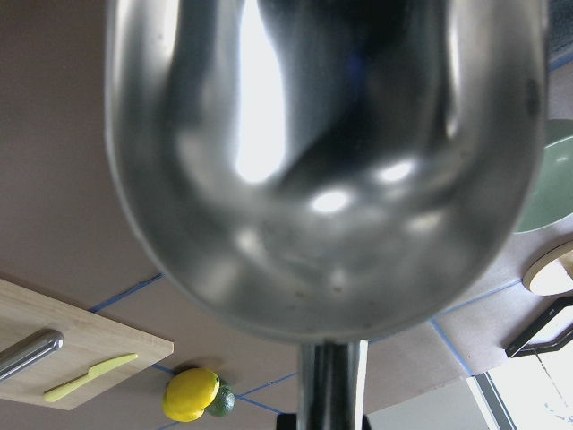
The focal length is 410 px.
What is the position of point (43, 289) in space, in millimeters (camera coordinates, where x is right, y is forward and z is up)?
(-277, 468, -86)

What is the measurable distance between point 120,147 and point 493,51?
0.109m

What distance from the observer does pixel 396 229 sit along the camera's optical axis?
0.110 metres

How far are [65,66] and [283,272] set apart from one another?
27.1 centimetres

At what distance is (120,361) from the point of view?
579mm

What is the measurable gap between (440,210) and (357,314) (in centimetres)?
3.9

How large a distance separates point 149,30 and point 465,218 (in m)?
0.102

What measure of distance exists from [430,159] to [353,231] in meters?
0.032

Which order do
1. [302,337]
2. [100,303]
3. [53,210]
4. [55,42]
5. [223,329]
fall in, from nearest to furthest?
[302,337], [55,42], [53,210], [100,303], [223,329]

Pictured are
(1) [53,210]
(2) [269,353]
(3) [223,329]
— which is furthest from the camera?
(2) [269,353]

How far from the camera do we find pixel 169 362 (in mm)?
651

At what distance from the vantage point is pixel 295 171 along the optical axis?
0.111m

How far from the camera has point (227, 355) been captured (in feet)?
2.197

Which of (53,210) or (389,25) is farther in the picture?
(53,210)

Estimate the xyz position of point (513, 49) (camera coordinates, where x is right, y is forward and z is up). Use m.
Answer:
(0.065, 0.120, 0.048)

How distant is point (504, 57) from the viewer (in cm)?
11.8

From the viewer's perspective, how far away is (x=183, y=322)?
0.573 metres

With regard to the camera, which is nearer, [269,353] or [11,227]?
[11,227]

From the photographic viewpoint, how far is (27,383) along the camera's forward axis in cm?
58.6

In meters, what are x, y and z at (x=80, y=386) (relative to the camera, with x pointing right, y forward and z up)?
(-0.304, 0.606, -0.254)

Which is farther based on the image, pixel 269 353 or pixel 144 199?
pixel 269 353

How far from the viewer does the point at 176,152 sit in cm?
11.3

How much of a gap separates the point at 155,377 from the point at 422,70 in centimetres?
69.0
